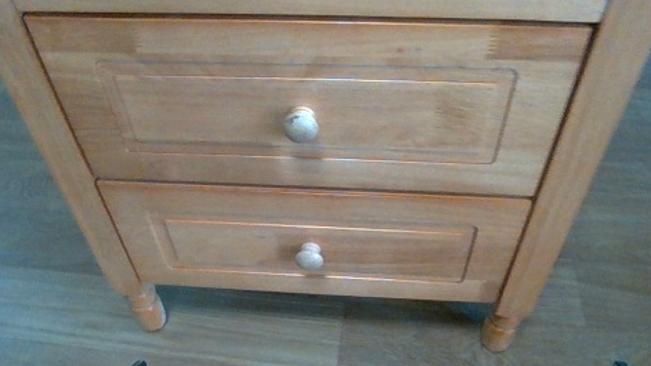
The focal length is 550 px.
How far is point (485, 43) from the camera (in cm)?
34.7
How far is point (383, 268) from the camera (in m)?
0.530
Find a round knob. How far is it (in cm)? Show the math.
Pixel: (302, 127)
Endpoints: (294, 108), (305, 141)
Apparent size = sqrt((305 - 294)^2 + (141 - 108)^2) = 35 px
Real size ≈ 2.4 cm
Distance = focal length * real size / apparent size = 550 * 2.4 / 35 = 37.7 cm
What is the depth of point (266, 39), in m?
0.359
